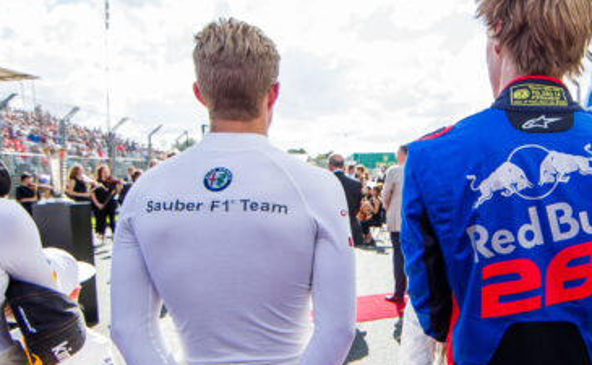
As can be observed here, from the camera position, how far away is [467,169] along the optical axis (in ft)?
3.79

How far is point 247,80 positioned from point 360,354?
372 centimetres

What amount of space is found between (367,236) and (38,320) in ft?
36.0

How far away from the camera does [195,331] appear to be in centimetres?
123

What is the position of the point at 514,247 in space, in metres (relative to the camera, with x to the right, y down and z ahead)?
(0.47, 0.14, 1.16)

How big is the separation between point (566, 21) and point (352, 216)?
6.60m

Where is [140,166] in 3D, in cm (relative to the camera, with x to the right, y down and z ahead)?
(-624, -65, 1874)

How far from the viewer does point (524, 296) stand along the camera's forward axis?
3.84 feet

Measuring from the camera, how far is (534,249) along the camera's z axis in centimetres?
116

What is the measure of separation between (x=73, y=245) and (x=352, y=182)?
12.0 ft

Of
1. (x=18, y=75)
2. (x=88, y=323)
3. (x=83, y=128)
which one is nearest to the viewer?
(x=88, y=323)

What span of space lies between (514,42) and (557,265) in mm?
523

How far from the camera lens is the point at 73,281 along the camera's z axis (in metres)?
2.19

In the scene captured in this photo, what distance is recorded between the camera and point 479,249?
1162 millimetres

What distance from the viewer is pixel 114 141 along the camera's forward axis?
15.5 meters

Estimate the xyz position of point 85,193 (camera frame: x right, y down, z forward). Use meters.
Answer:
(-4.37, 0.24, 9.62)

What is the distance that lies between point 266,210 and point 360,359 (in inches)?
139

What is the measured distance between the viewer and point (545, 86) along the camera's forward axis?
3.95 ft

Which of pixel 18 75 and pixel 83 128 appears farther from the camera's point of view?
pixel 83 128

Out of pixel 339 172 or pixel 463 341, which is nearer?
pixel 463 341

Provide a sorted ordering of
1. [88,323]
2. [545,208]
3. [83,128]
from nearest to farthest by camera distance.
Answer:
[545,208], [88,323], [83,128]

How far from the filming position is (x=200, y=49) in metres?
1.26

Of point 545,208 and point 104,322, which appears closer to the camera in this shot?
point 545,208
